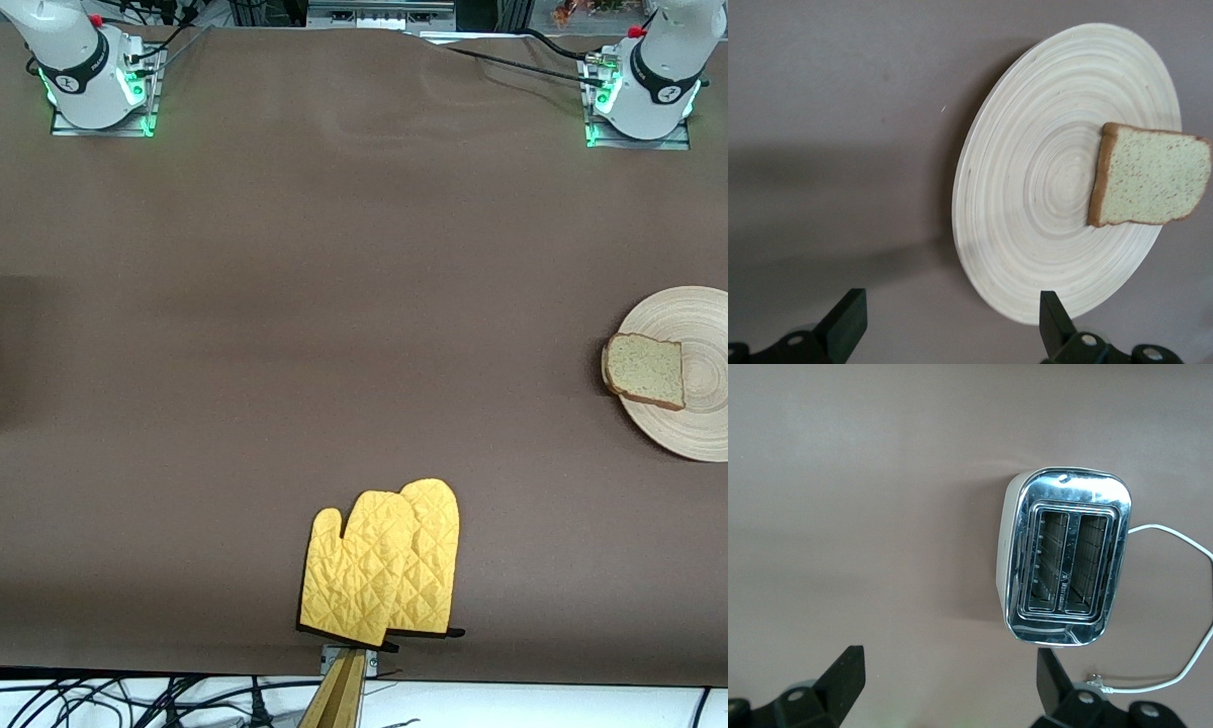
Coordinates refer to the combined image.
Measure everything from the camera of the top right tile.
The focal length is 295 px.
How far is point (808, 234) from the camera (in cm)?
21.9
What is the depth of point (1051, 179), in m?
0.304
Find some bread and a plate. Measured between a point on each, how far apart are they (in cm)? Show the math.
Bread: at (1151, 186), depth ≈ 32.8 cm
Plate: at (1046, 190), depth ≈ 30.4 cm
Offset in the image plane ≈ 12.5 cm
Depth offset = 32.8 - 30.4 = 2.4 cm
Total distance = √(offset in the image plane² + depth offset²) = √(12.5² + 2.4²) = 12.7 cm
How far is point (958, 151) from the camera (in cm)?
26.2
